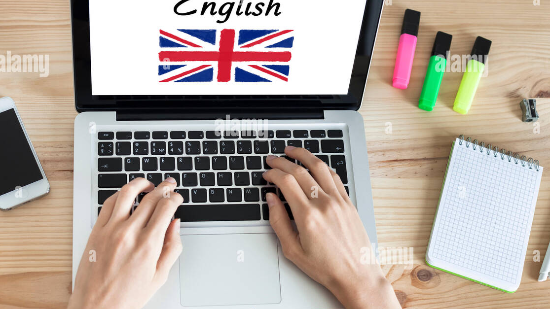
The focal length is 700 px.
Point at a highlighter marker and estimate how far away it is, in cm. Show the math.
Location: (406, 49)
Edge pixels: (399, 88), (412, 10)
Span in the image = √((412 − 399)² + (88 − 10)²) = 79 px
Actual span ≈ 9.8 cm
Distance = focal length × actual span / span in the image = 700 × 9.8 / 79 = 86.8 cm
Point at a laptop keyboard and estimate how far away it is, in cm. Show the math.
Location: (209, 167)
Edge pixels: (98, 169), (344, 163)
Span in the image = √((344 − 98)² + (169 − 163)²) = 246 px
Actual span ≈ 27.3 cm
Distance = focal length × actual span / span in the image = 700 × 27.3 / 246 = 77.7 cm
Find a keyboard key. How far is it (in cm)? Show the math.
Location: (219, 212)
Edge pixels: (174, 212), (260, 212)
Span in the image = 260 − 174 = 86 px
Actual span ≈ 9.3 cm
Distance = focal length × actual span / span in the image = 700 × 9.3 / 86 = 75.7 cm
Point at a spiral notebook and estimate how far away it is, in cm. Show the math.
Location: (485, 214)
Edge pixels: (477, 281), (493, 146)
Span in the image = √((493 − 477)² + (281 − 146)²) = 136 px
Actual span ≈ 15.4 cm
Distance = focal length × actual span / span in the image = 700 × 15.4 / 136 = 79.3 cm
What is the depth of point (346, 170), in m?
0.79
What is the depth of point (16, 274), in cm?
73.5
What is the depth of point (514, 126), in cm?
84.9
